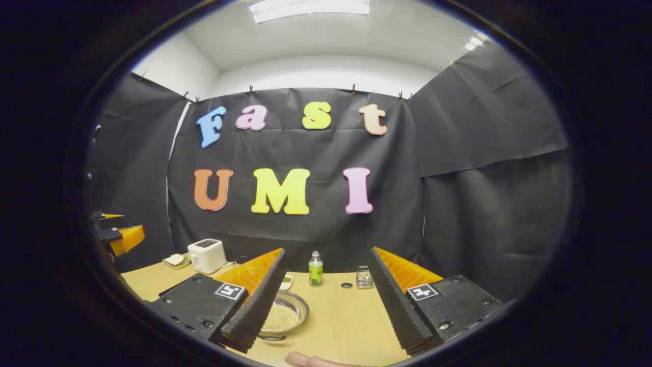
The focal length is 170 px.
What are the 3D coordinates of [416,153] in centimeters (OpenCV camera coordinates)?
(64.9, -28.1, 104.4)

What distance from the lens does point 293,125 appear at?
1.070 meters

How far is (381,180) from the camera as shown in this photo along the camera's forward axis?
3.305 feet

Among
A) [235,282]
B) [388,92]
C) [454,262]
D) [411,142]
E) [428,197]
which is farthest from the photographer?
[388,92]

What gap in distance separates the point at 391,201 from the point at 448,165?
440 millimetres

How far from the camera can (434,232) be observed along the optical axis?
0.767 metres

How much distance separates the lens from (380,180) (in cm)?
100.3

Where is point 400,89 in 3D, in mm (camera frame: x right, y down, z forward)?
(763, -1165, 1298)

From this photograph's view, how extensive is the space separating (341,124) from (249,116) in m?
0.700

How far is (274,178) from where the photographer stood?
0.990 meters

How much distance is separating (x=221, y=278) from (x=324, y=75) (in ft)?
5.976

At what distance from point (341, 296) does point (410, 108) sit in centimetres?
158.3

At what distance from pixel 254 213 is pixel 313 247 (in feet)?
1.416

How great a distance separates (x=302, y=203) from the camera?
96.8cm

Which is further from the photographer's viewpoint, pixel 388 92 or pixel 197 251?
pixel 388 92

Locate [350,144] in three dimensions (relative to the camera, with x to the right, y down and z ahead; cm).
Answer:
(15.7, -32.8, 105.2)

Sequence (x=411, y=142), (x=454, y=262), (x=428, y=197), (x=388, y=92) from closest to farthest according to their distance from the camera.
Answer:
(x=454, y=262) → (x=428, y=197) → (x=411, y=142) → (x=388, y=92)

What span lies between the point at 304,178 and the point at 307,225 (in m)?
0.323

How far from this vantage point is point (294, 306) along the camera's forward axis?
1.533 feet

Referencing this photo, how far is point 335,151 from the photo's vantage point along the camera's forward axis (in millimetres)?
1045

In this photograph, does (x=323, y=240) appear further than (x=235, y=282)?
Yes

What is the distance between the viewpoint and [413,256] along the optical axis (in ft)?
2.958
